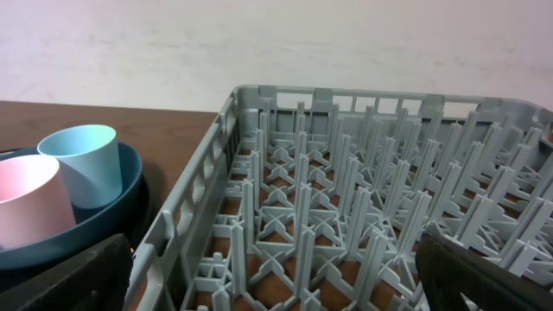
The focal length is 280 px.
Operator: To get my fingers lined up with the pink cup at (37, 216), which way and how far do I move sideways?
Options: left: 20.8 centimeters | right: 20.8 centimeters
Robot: left: 20.8 centimeters
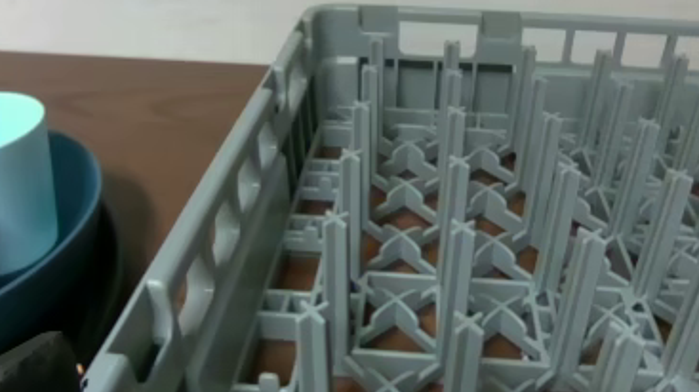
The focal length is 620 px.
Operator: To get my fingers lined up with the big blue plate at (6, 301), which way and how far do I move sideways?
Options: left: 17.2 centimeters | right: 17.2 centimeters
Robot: left: 17.2 centimeters
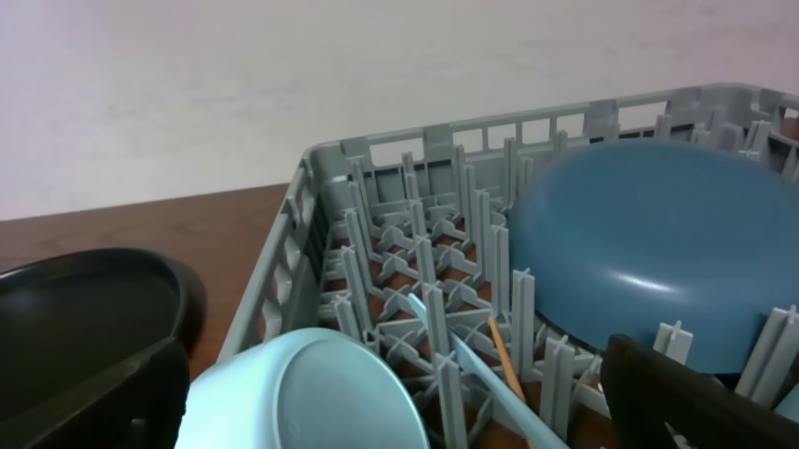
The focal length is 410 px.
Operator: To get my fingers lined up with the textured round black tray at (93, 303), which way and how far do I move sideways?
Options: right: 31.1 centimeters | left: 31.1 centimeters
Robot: left: 31.1 centimeters
